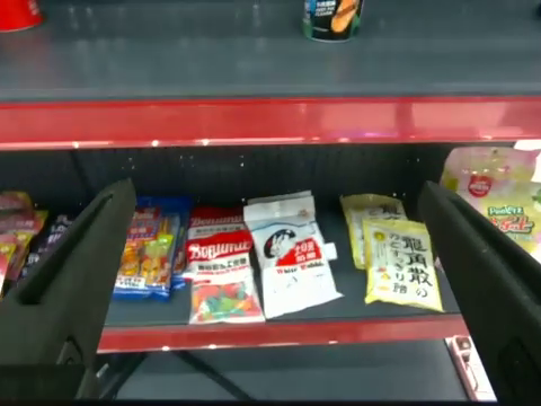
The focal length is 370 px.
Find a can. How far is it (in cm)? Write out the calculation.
Position in the image: (331, 18)
Opposite edges: (303, 20), (360, 20)
Apparent span = 360 - 303 = 57 px
True span ≈ 6.2 cm
Depth = focal length · true span / apparent span = 370 · 6.2 / 57 = 40.2 cm
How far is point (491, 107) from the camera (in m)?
0.328
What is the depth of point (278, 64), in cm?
36.8
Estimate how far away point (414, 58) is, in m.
0.378
